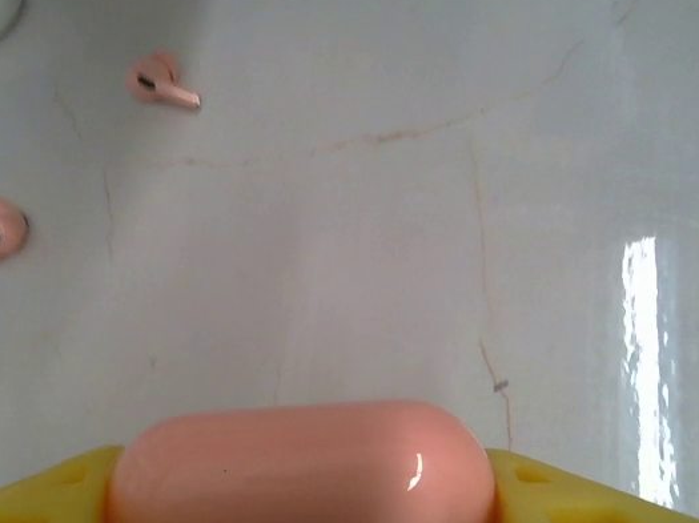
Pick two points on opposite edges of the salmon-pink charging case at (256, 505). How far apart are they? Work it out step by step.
Physical size ≈ 5.4 cm
Opposite edges: (109, 505), (493, 505)
Size in the image = 493 - 109 = 384 px
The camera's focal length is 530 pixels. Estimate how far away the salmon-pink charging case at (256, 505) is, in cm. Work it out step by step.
Distance from the camera = focal length * physical size / size in the image = 530 * 5.4 / 384 = 7.5 cm
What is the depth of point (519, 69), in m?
0.180
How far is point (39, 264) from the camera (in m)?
0.197
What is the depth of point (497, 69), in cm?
18.2
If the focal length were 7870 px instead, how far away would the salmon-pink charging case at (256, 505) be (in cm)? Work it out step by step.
Distance from the camera = focal length * physical size / size in the image = 7870 * 5.4 / 384 = 110.7 cm
